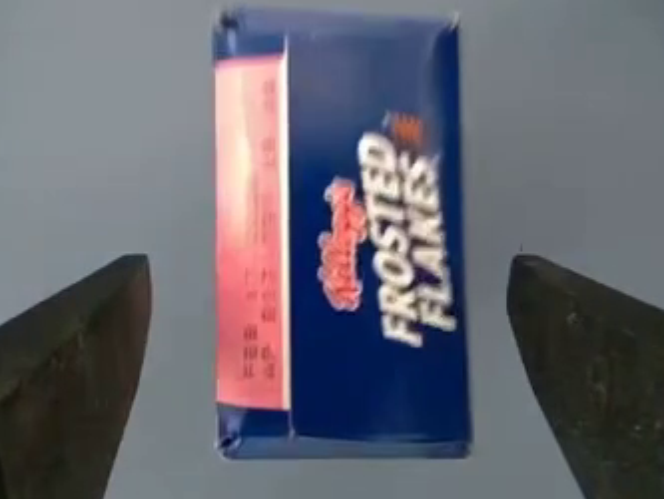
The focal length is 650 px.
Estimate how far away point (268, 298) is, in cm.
9.7
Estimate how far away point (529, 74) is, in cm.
22.3
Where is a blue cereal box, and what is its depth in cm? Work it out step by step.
Location: (337, 234)
Opposite edges: (341, 14), (344, 457)
Span in pixels = sqrt((344 - 341)**2 + (457 - 14)**2) = 443 px
True span ~ 6.8 cm
Depth = focal length * true span / span in pixels = 650 * 6.8 / 443 = 10.0 cm
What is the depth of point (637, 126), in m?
0.220
